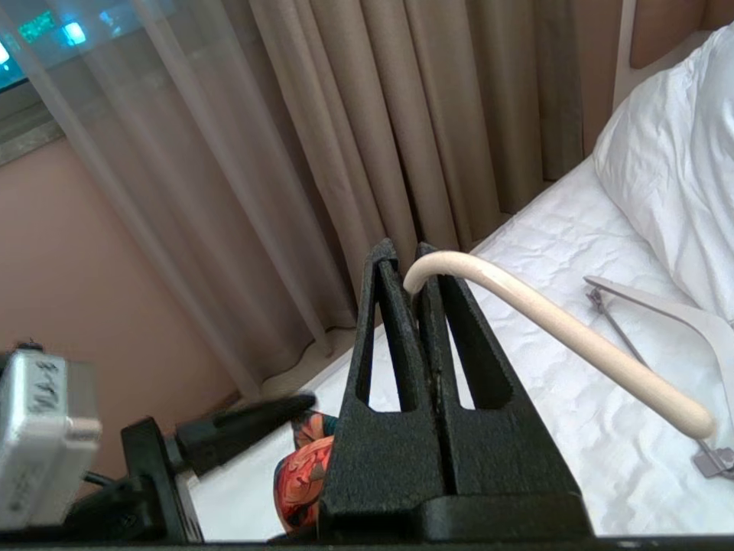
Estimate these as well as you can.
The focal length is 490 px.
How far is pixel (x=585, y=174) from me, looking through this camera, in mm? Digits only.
1235
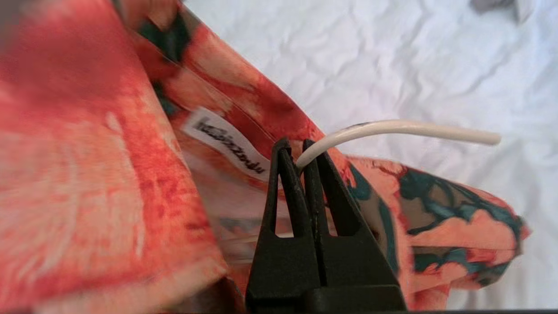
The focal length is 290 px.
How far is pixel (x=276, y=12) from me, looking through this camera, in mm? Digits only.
577
